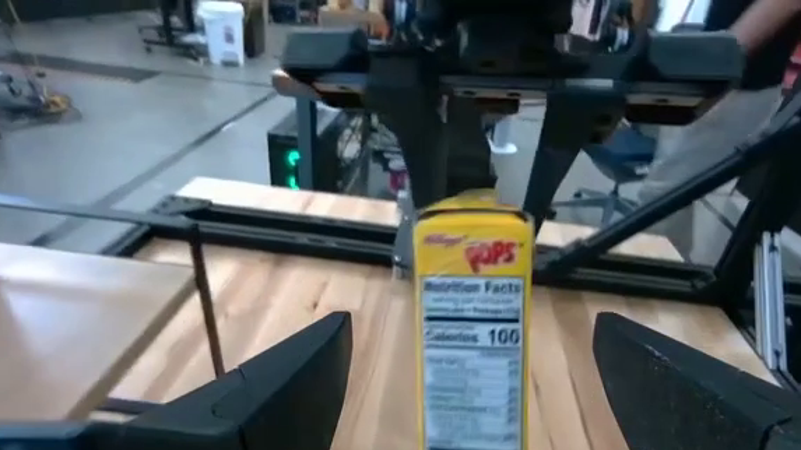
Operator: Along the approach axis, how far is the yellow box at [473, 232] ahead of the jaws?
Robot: 53 mm.
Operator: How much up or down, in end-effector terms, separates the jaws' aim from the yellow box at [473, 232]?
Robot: Just 9 mm up.
